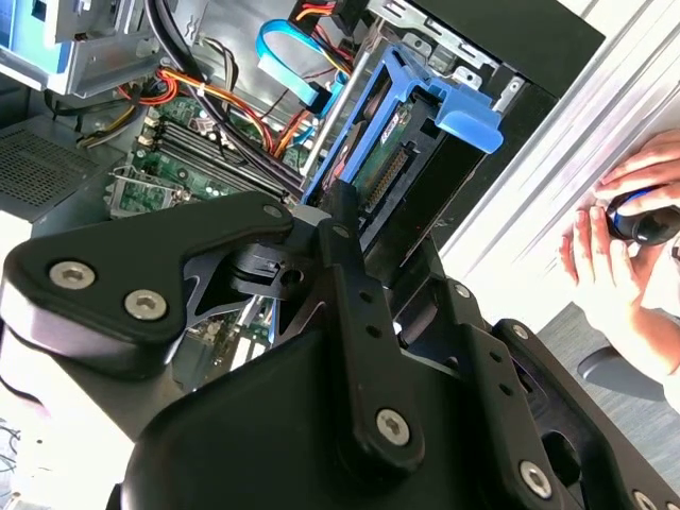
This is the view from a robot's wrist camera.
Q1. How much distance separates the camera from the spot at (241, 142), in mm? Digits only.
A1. 344

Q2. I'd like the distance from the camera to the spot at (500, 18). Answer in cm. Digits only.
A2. 21.0

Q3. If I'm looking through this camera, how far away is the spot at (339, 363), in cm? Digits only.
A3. 7.5

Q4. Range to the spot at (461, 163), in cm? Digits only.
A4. 12.4

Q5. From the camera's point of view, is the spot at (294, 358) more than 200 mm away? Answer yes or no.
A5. No

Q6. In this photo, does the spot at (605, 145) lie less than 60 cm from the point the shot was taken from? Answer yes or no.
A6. Yes

